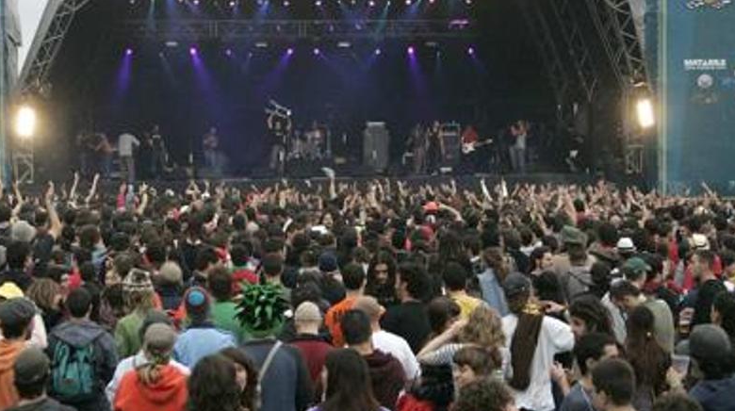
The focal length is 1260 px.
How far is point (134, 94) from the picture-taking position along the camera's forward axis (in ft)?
109

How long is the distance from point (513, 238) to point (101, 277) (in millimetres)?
3318

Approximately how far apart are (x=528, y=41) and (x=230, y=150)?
8436 mm

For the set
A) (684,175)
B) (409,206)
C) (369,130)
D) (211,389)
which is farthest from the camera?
(369,130)

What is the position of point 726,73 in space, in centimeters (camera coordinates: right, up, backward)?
(742, 274, -2647)

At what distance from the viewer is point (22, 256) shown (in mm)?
8324

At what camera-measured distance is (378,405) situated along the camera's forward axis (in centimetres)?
514

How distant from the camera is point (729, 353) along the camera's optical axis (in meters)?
5.56

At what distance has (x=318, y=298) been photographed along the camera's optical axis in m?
7.08

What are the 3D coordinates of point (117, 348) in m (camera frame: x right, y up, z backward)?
(-1.35, -0.77, -6.77)

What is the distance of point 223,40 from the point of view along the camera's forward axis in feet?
106

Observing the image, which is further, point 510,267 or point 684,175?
point 684,175

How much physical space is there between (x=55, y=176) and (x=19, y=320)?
2461 cm

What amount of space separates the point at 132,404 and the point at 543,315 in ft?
7.19

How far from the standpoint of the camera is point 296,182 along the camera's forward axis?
28717 mm

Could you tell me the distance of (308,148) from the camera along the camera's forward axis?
3270 cm

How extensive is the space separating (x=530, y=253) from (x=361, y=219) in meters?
4.19

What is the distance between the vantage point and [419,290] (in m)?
7.28

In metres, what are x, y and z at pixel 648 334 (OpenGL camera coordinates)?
(1.33, -0.61, -6.07)

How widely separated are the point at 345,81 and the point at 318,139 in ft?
7.77

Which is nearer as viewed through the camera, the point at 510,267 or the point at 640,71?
the point at 510,267

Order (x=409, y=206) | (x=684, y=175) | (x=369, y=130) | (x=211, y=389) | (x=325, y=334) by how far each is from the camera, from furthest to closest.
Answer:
(x=369, y=130), (x=684, y=175), (x=409, y=206), (x=325, y=334), (x=211, y=389)

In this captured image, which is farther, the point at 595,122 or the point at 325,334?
the point at 595,122
